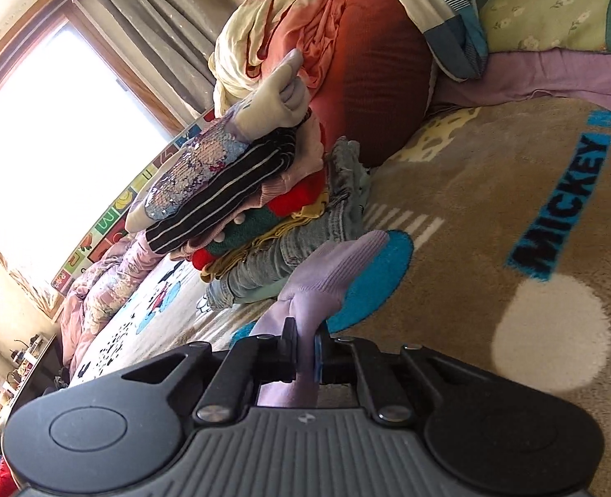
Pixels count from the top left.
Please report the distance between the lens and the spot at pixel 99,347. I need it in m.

0.986 metres

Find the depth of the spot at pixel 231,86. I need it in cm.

68.6 centimetres

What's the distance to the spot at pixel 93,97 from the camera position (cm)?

146.4 centimetres

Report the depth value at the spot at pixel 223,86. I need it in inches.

29.0 inches

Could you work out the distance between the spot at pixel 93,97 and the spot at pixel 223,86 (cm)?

146.0 centimetres

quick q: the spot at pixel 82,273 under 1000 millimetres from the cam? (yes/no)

no

